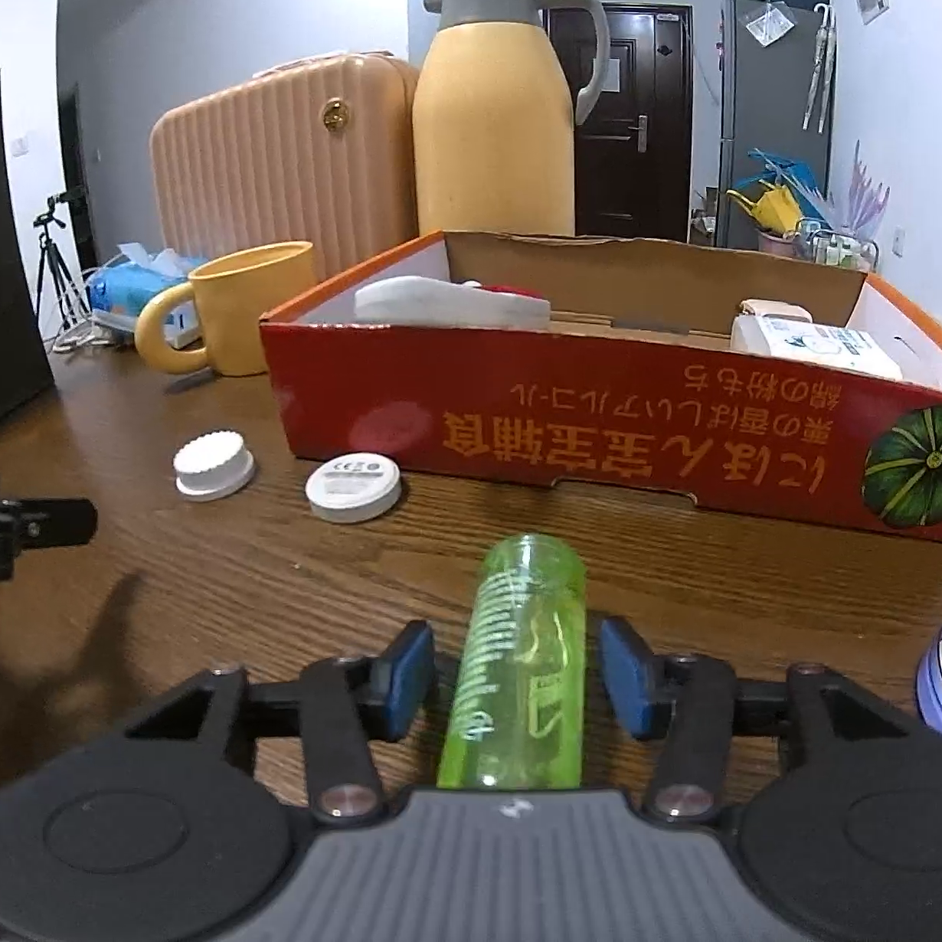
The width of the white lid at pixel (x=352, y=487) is 40 mm.
